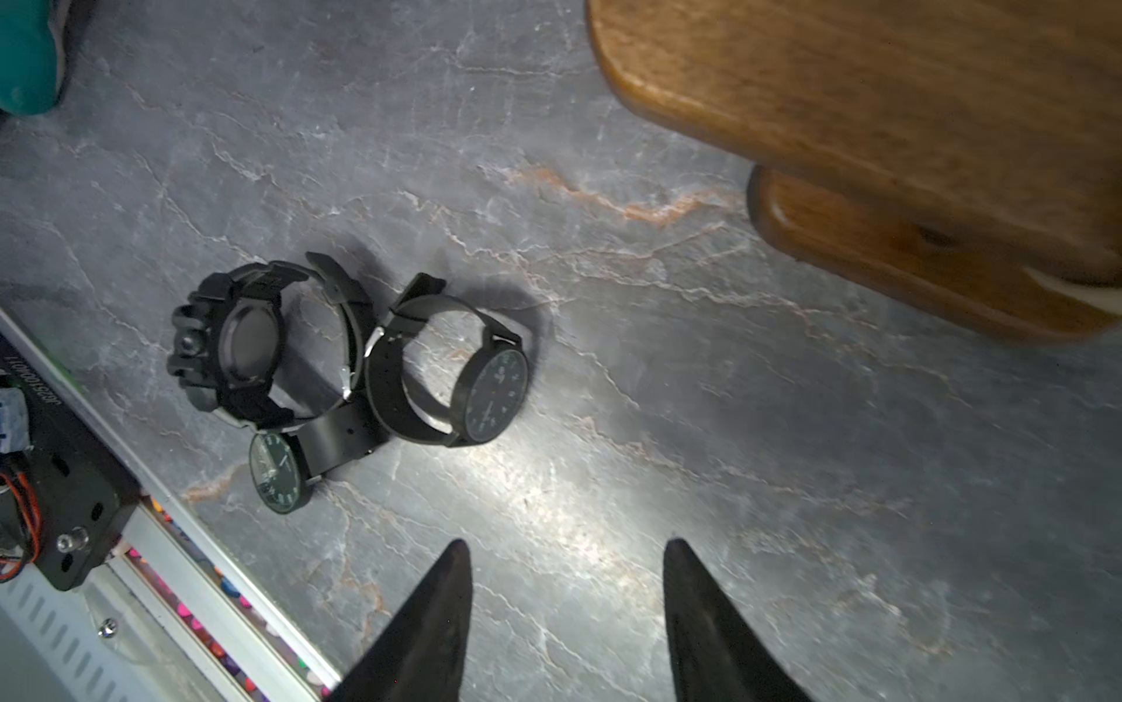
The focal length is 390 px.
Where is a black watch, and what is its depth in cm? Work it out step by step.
Location: (488, 393)
Edges: (378, 327), (508, 424)
Apparent span = sqrt((508 - 378)**2 + (424 - 327)**2) = 162 px
True span ~ 6.9 cm
Distance = focal length * true span / apparent span = 390 * 6.9 / 162 = 16.6 cm
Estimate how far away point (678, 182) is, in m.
0.170
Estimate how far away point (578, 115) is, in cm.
17.7
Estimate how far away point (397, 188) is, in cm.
19.3
